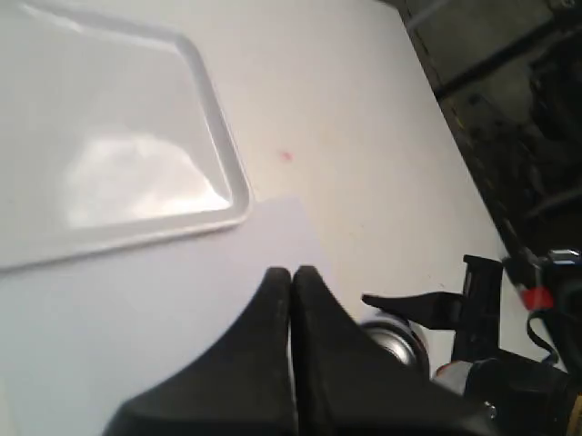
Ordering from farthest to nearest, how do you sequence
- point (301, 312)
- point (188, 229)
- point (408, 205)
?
point (408, 205) → point (188, 229) → point (301, 312)

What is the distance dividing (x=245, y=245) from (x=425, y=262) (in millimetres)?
299

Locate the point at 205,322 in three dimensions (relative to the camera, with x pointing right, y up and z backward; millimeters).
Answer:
(-66, -99, -357)

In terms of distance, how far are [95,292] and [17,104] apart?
0.15m

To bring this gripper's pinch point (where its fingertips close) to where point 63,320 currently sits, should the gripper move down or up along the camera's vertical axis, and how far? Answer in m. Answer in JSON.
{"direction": "down", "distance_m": 0.047}

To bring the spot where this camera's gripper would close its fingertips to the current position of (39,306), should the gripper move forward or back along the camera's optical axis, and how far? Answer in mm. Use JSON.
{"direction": "forward", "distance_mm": 168}

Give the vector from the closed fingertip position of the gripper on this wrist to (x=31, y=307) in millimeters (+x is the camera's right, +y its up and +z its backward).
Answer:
(-164, -37, -165)

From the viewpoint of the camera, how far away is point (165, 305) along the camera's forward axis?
1.121 ft

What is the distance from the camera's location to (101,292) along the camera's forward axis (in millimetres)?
315

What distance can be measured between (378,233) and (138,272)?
32.0 cm

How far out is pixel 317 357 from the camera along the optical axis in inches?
2.92

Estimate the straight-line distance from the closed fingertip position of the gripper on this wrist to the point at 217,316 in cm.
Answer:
26.2

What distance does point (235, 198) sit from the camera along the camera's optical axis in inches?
16.83

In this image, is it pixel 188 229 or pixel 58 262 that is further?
pixel 188 229

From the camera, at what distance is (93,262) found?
1.050 ft

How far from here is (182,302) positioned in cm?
35.1

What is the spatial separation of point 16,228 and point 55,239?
0.079 feet

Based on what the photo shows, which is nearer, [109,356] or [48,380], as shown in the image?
[48,380]

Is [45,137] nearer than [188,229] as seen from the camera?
Yes

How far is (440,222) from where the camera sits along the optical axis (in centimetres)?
68.2

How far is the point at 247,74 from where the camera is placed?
1.704ft

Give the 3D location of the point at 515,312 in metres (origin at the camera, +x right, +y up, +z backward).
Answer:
(0.361, -0.184, -0.724)

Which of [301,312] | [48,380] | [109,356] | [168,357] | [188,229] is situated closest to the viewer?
[301,312]

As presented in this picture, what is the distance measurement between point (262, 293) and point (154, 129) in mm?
331

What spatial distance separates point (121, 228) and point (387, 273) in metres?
0.33

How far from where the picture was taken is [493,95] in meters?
2.40

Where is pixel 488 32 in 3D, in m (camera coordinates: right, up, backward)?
(1.112, 0.926, -2.524)
